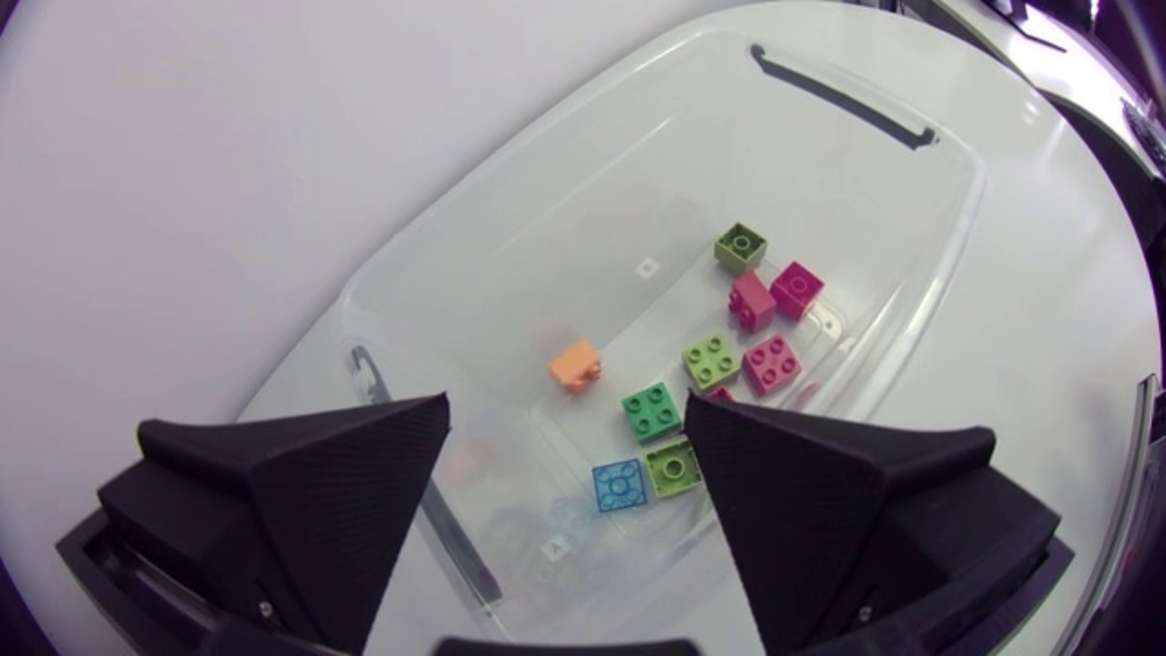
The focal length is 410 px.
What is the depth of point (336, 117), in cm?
34.2
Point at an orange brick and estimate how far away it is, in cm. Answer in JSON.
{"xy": [574, 365], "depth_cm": 27.9}
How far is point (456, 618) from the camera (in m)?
0.238
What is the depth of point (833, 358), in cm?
25.6
